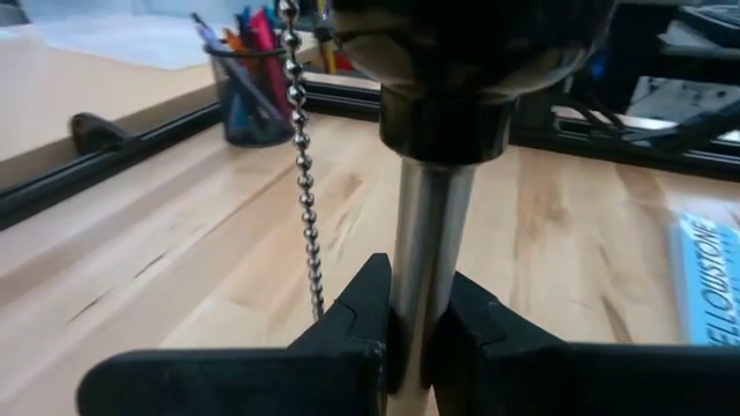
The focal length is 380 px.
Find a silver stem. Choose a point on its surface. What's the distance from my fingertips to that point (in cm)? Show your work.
Where the fingertips would meet: at (407, 275), depth ≈ 11.0 cm
Silver stem: at (435, 185), depth ≈ 6.2 cm
Forward = object depth - fingertip depth = 6.2 - 11.0 = -4.8 cm
Right of the fingertips ≈ 0.0 cm
Down from the fingertips ≈ -2.3 cm
Total distance = sqrt(forward^2 + right^2 + down^2) = sqrt((-4.8)^2 + 0.0^2 + (-2.3)^2) = 5.3 cm
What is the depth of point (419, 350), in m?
0.076
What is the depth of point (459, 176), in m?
0.062
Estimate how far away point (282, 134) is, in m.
0.398
